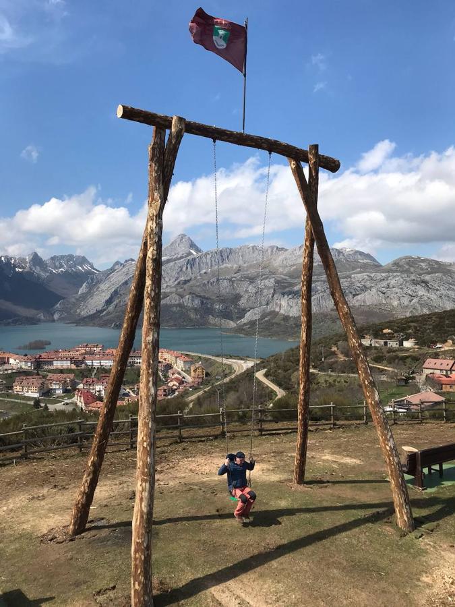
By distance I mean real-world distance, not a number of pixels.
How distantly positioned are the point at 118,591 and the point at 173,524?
1937 mm

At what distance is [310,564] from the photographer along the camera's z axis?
5242mm

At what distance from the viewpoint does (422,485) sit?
7.89 meters

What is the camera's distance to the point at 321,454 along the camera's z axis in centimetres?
1092

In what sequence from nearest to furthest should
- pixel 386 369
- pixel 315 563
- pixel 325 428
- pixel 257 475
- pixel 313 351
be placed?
pixel 315 563 < pixel 257 475 < pixel 325 428 < pixel 386 369 < pixel 313 351

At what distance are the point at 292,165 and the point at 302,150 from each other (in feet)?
1.26

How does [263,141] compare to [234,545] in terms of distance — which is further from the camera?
[263,141]

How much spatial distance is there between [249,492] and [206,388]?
61.1 meters

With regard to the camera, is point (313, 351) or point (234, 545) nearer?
point (234, 545)

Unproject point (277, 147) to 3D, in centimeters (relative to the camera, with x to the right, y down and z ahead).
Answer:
(97, -303, 772)

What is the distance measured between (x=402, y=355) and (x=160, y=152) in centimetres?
5453

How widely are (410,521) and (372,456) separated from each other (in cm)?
457

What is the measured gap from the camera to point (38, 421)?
15352 millimetres

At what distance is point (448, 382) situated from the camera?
38.3 meters

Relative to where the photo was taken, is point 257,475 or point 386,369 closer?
point 257,475

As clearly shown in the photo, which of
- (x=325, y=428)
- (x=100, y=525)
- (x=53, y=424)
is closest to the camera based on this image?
(x=100, y=525)

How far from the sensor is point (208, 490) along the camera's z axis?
27.1ft

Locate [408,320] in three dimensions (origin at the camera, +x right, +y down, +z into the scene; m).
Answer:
(35.50, 3.23, 77.75)

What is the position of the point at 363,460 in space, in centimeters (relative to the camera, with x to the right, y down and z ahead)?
(351, 404, 1024)

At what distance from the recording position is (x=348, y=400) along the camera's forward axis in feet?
70.2

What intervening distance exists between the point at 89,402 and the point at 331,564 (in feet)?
144

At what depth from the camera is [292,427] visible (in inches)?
575

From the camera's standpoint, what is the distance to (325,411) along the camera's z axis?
17062 mm
